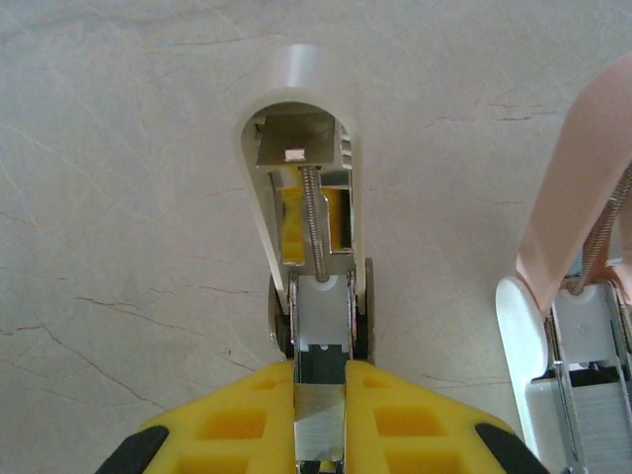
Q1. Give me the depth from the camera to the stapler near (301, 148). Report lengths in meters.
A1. Around 0.067 m.

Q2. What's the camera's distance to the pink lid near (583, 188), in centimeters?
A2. Around 6.5 cm.

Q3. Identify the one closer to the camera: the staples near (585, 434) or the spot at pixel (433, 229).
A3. The staples near (585, 434).

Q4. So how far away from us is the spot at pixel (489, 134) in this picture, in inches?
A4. Around 4.8 in.

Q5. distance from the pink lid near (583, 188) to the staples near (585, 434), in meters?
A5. Around 0.065 m.

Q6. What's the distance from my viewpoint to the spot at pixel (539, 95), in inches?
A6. Around 4.8 in.

